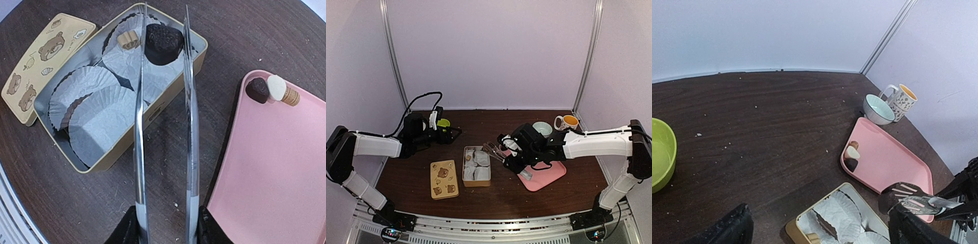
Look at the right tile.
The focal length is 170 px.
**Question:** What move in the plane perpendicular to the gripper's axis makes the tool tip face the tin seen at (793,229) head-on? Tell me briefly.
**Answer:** Jog 3 cm to the left and 11 cm down.

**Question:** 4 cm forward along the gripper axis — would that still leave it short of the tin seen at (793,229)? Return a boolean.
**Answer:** True

